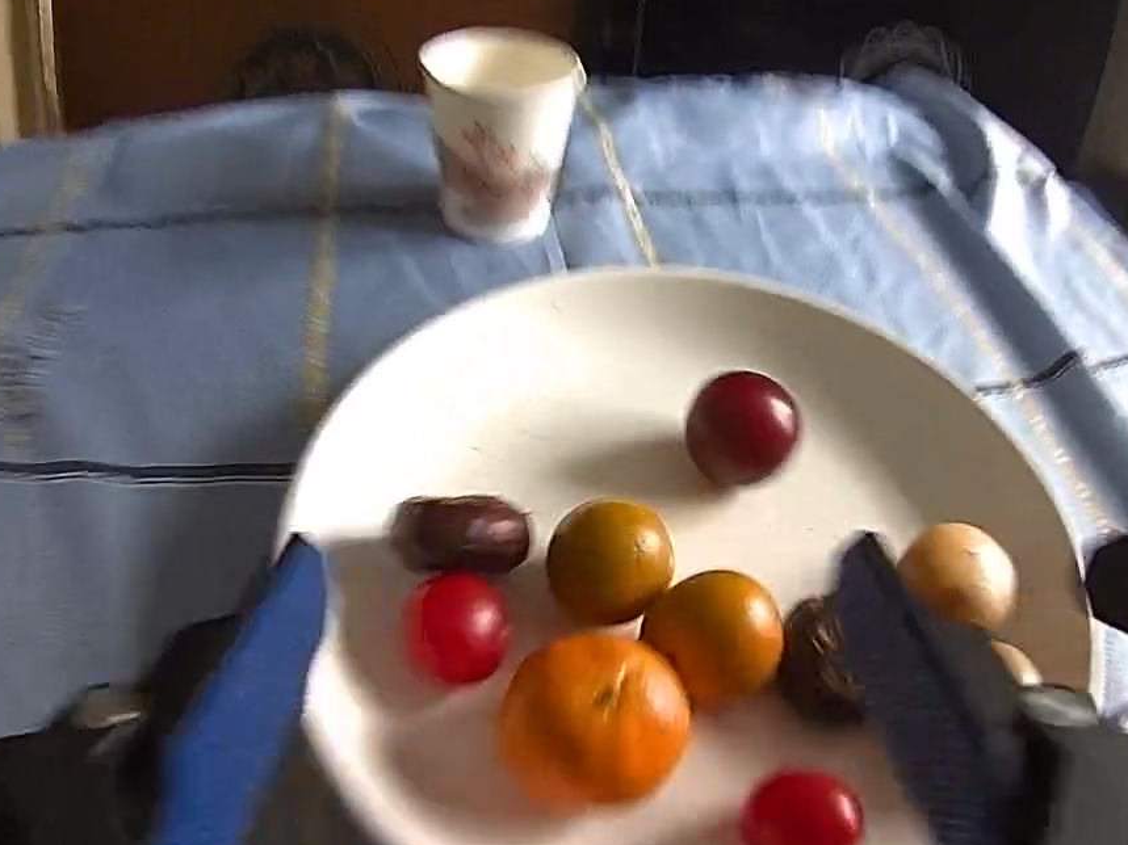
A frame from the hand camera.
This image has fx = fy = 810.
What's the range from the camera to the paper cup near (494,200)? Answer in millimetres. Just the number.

370

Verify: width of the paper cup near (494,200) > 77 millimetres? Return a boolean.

false

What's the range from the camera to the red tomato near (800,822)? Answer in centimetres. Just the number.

16.6

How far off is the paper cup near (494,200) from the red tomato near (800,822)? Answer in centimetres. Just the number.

28.9

